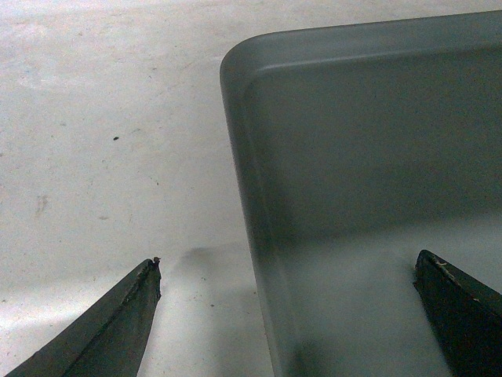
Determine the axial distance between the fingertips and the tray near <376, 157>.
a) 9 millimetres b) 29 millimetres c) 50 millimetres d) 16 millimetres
c) 50 millimetres
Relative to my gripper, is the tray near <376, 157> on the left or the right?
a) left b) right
b) right
